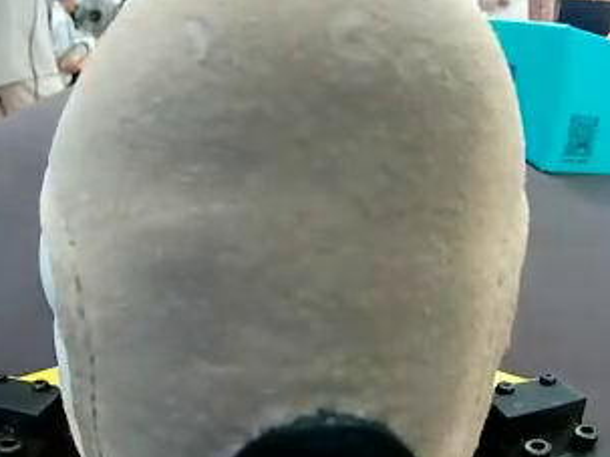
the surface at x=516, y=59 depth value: 0.385 meters
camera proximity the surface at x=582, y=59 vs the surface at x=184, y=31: the surface at x=184, y=31
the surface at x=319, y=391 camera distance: 0.049 meters
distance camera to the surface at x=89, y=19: 3.255 meters
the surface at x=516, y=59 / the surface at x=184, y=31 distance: 0.444 meters
